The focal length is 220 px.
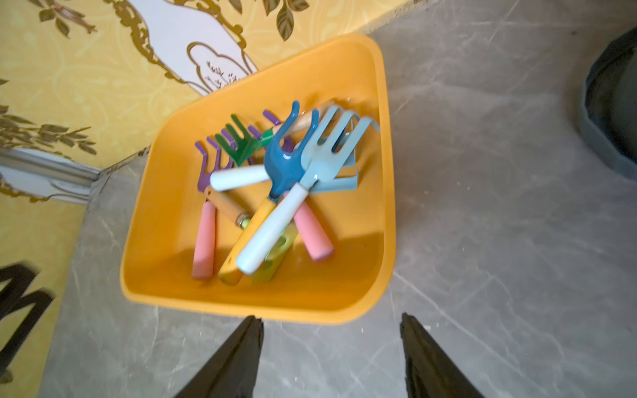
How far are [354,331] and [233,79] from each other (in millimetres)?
415

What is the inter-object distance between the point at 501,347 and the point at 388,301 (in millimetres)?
88

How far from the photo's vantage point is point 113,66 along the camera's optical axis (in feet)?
1.170

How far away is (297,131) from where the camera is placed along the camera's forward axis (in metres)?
0.297

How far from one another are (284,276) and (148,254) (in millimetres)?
201

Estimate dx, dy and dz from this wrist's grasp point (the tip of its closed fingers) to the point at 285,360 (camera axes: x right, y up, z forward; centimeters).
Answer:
(-4.1, -11.1, 14.6)

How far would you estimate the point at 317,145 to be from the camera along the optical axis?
0.836 ft

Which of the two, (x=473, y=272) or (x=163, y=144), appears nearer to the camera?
(x=473, y=272)

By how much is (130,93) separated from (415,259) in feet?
1.735

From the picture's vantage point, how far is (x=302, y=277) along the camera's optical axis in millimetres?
248

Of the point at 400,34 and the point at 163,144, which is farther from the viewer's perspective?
the point at 163,144

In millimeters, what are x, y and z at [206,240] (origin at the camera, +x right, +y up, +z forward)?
(-162, -53, 312)

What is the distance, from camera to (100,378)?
1.184 ft

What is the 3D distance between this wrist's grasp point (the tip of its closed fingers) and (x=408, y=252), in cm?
14.8

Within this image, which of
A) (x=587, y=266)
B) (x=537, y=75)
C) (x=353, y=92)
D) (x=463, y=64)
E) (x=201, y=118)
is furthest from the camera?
(x=201, y=118)

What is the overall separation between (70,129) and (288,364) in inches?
24.08

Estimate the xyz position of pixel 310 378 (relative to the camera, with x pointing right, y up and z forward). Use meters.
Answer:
(-0.012, -0.168, 0.225)

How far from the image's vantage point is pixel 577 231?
0.172 m

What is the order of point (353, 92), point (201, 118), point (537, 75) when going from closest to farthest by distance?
point (537, 75) → point (353, 92) → point (201, 118)

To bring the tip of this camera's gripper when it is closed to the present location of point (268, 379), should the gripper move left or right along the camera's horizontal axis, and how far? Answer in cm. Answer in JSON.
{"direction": "left", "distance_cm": 6.0}

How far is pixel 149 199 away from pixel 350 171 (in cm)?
29.3

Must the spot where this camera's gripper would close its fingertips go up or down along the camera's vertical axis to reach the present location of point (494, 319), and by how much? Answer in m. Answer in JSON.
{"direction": "down", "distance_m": 0.039}

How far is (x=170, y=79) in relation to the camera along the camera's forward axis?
0.386m

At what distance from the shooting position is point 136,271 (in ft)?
0.945

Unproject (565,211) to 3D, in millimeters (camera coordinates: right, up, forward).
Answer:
(192, -8, 177)

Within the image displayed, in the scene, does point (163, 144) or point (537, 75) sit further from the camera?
point (163, 144)

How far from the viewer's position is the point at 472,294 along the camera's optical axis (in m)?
0.190
